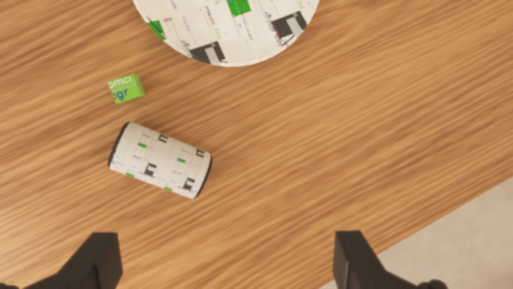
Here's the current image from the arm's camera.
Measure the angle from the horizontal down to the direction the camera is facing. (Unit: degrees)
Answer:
75
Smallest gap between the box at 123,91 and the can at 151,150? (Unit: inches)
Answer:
1.0
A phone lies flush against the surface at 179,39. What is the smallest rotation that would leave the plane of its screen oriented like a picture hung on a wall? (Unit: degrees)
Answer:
59
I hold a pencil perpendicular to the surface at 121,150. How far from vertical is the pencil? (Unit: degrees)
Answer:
0
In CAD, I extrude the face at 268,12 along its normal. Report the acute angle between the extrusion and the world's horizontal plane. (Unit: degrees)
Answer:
90
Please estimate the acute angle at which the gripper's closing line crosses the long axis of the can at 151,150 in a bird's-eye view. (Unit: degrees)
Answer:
24
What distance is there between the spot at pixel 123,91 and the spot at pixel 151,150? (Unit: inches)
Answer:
3.1
